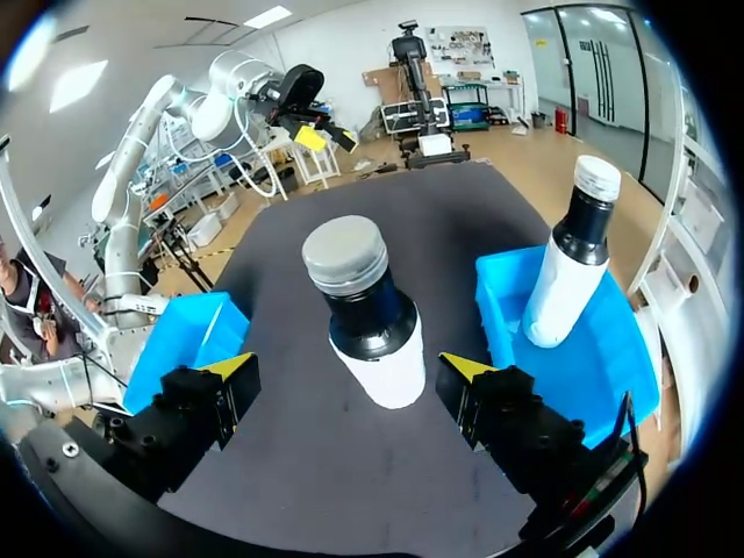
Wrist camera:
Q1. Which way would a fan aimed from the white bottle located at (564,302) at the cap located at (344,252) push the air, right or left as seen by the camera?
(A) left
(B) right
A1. A

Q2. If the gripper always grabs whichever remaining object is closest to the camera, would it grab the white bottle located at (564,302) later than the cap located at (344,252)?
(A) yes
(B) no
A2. A

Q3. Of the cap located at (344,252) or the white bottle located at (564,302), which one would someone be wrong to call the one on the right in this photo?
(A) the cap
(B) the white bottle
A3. A

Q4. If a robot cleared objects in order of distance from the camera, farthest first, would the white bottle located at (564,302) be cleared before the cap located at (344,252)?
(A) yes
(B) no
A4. A

